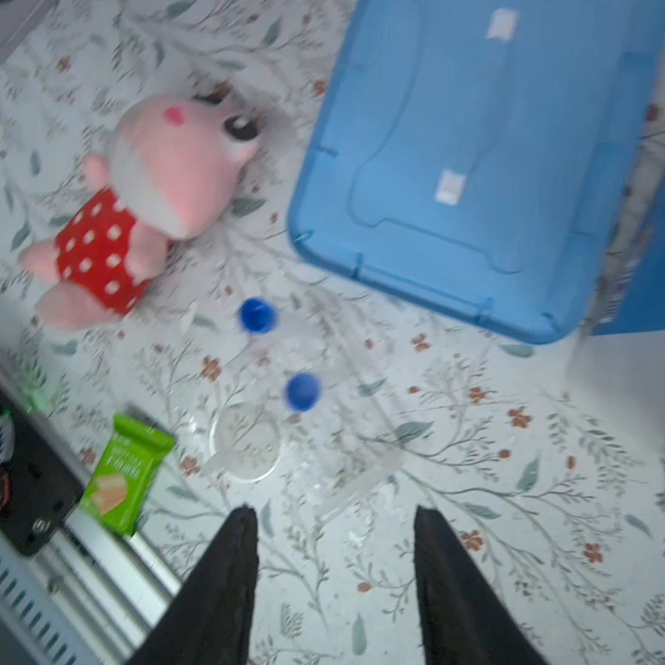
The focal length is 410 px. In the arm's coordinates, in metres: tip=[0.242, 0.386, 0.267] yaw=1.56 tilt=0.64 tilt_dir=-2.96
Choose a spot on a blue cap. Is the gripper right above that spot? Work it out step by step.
Blue cap: pixel (305, 389)
Where the gripper would land: (374, 415)
Offset right in the image ≈ -0.056 m
Offset up in the image ≈ 0.019 m
Image right, in the arm's axes = (cos(yaw), sin(yaw)) = (cos(1.56), sin(1.56)) = (0.011, 1.000)
Image up, in the arm's axes = (-sin(yaw), cos(yaw)) = (-1.000, 0.011)
Move = offset right × image right + offset up × image up = -0.056 × (0.011, 1.000) + 0.019 × (-1.000, 0.011) = (-0.020, -0.056) m
Goal = tip + move = (0.242, 0.386) + (-0.020, -0.056) = (0.222, 0.330) m
Length of the move = √((-0.020)² + (-0.056)²) = 0.059 m
Lined up (within 0.02 m)? 0.059 ≥ 0.02, so no
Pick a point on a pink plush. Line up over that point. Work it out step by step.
Pink plush: pixel (163, 181)
Where the gripper would land: (374, 415)
Offset right in the image ≈ -0.139 m
Offset up in the image ≈ 0.156 m
Image right, in the arm's axes = (cos(yaw), sin(yaw)) = (cos(1.56), sin(1.56)) = (0.011, 1.000)
Image up, in the arm's axes = (-sin(yaw), cos(yaw)) = (-1.000, 0.011)
Move = offset right × image right + offset up × image up = -0.139 × (0.011, 1.000) + 0.156 × (-1.000, 0.011) = (-0.158, -0.137) m
Goal = tip + move = (0.242, 0.386) + (-0.158, -0.137) = (0.084, 0.249) m
Length of the move = √((-0.158)² + (-0.137)²) = 0.209 m
Lined up before moving (within 0.02 m)? 0.209 ≥ 0.02, so no
